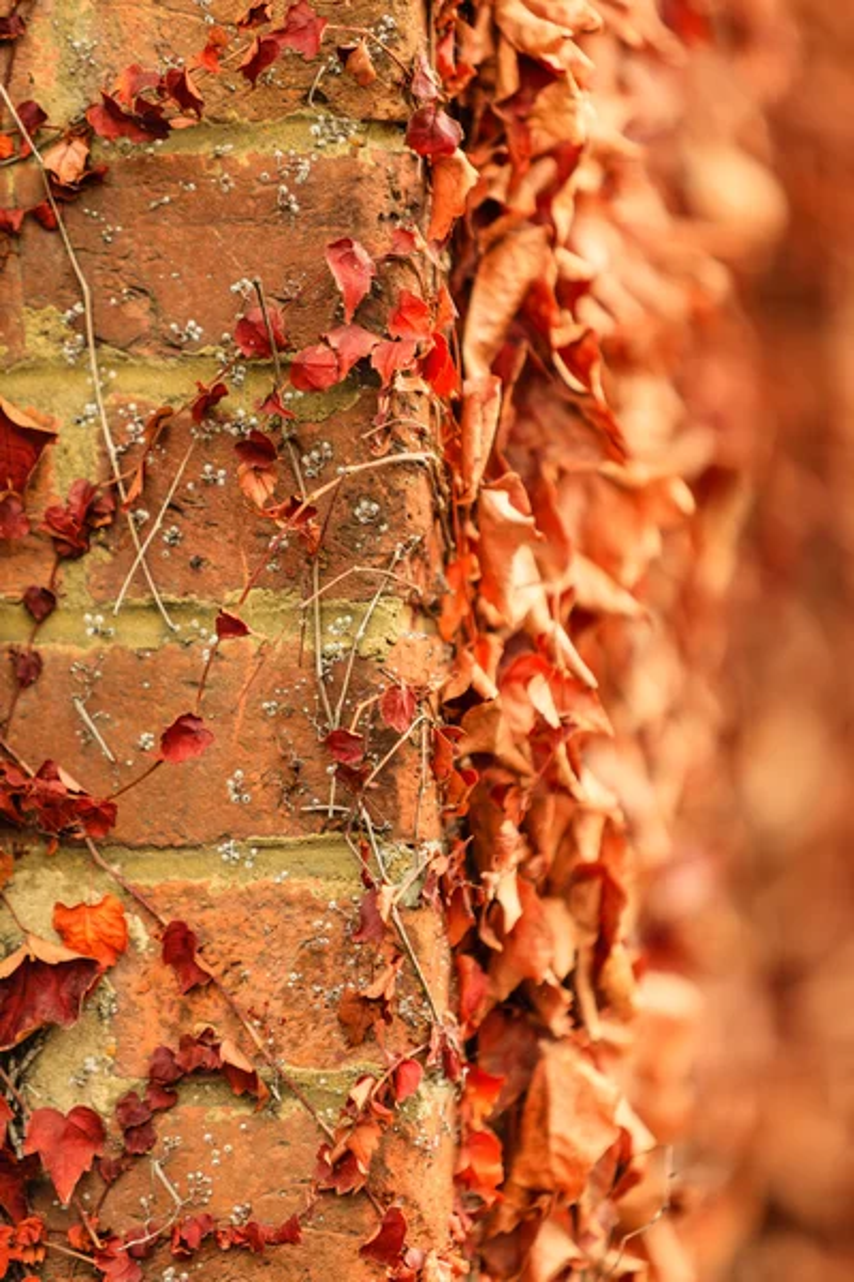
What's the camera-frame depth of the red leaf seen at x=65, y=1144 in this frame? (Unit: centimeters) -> 63.0 cm
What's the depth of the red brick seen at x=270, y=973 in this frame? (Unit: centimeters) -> 63.5 cm
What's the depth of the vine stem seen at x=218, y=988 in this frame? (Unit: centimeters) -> 63.6 cm
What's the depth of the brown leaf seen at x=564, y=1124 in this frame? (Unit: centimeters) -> 69.4 cm
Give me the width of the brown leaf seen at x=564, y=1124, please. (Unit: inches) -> 1.3 in
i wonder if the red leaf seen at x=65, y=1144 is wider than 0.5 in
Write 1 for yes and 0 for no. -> 1
